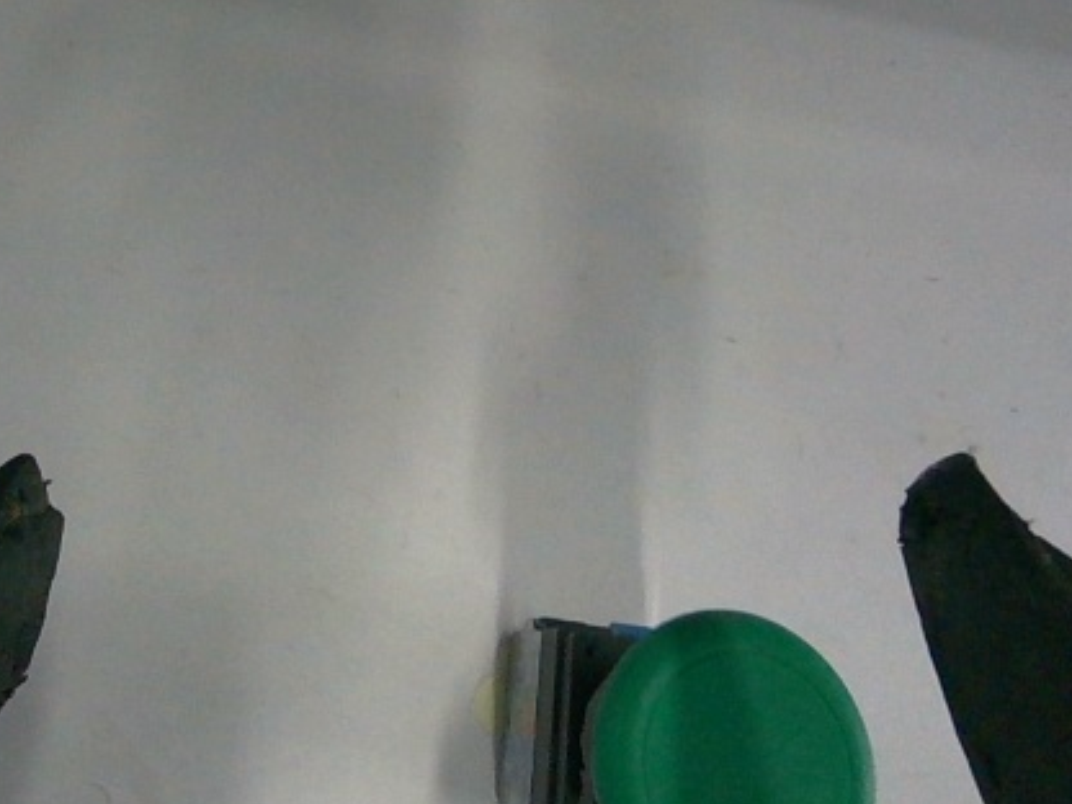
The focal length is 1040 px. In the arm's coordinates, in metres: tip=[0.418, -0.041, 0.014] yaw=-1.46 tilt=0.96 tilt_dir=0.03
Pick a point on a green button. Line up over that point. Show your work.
Green button: pixel (730, 746)
Spot straight below the gripper: (363, 611)
Offset right in the image ≈ 0.040 m
Offset up in the image ≈ -0.023 m
Image right, in the arm's axes = (cos(yaw), sin(yaw)) = (cos(-1.46), sin(-1.46)) = (0.111, -0.994)
Image up, in the arm's axes = (-sin(yaw), cos(yaw)) = (0.994, 0.111)
Move = offset right × image right + offset up × image up = 0.040 × (0.111, -0.994) + (-0.023) × (0.994, 0.111) = (-0.018, -0.042) m
New position = tip + move = (0.418, -0.041) + (-0.018, -0.042) = (0.400, -0.083) m
Distance to move = √((-0.018)² + (-0.042)²) = 0.046 m
Already lined up (within 0.02 m)? 0.046 ≥ 0.02, so no
